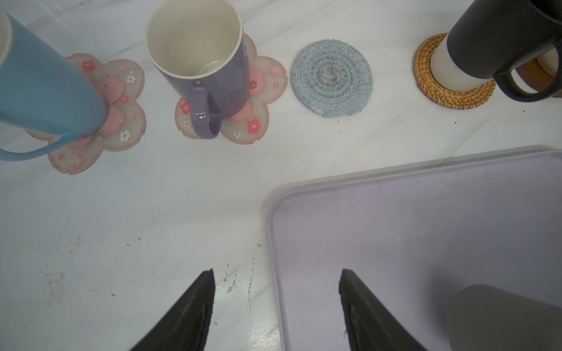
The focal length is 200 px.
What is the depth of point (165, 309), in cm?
21.0
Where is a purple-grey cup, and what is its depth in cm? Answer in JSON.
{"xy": [196, 43], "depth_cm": 22.2}
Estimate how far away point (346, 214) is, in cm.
22.7
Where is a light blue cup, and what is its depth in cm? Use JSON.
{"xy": [51, 101], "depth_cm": 18.5}
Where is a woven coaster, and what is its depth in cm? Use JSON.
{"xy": [451, 99], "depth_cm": 25.5}
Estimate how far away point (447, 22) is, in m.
0.284
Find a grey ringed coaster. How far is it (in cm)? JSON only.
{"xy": [330, 70], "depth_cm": 26.1}
